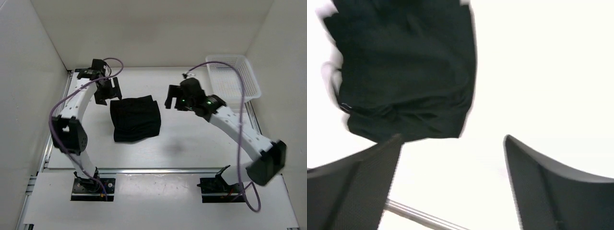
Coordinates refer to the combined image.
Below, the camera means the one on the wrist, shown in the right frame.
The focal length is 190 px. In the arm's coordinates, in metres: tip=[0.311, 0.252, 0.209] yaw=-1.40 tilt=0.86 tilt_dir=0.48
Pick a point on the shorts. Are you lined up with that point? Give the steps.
Shorts: pixel (403, 72)
Going straight down, the gripper lands at: (494, 118)
Error right in the picture ≈ -0.180 m
Error up in the picture ≈ 0.087 m
Picture right, in the arm's axes = (cos(yaw), sin(yaw)) = (cos(-1.40), sin(-1.40)) = (0.170, -0.985)
Picture up, in the arm's axes = (-sin(yaw), cos(yaw)) = (0.985, 0.170)
Move = error right × picture right + error up × picture up = -0.180 × (0.170, -0.985) + 0.087 × (0.985, 0.170) = (0.055, 0.192) m
Goal = tip + move = (0.311, 0.252) + (0.055, 0.192) = (0.366, 0.444) m
Length of the move = √(0.055² + 0.192²) = 0.200 m
Lined up (within 0.02 m)? 0.200 ≥ 0.02, so no
